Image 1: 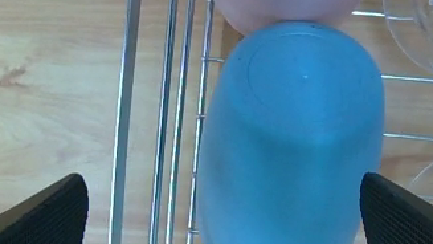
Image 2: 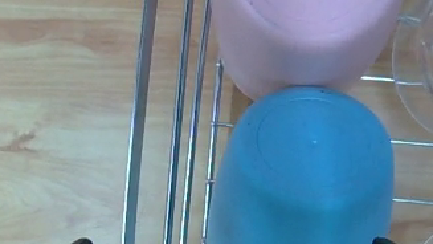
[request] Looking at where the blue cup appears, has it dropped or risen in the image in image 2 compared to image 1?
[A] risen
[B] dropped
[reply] [B]
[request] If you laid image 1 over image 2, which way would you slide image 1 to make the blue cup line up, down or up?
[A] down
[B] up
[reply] [A]
